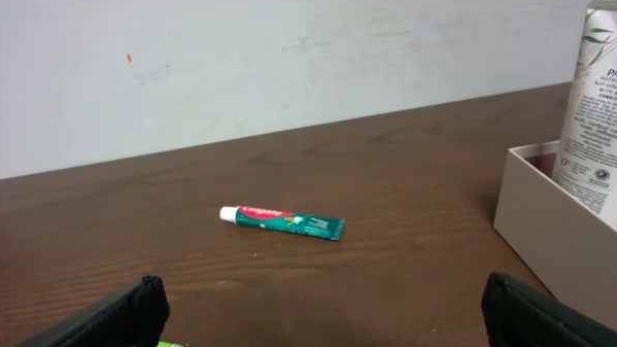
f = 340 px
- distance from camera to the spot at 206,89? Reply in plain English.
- The distance from the camera to the spot at 206,89 comes out to 22.6 inches.
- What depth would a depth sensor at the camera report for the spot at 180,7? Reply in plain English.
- The camera depth at the spot at 180,7 is 20.1 inches.
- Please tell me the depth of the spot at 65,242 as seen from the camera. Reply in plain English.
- The depth of the spot at 65,242 is 16.8 inches.
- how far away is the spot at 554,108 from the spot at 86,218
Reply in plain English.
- The direct distance between the spot at 86,218 and the spot at 554,108 works out to 29.6 inches.
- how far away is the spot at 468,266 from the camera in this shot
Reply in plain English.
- Along the camera's viewing axis, the spot at 468,266 is 12.0 inches out.
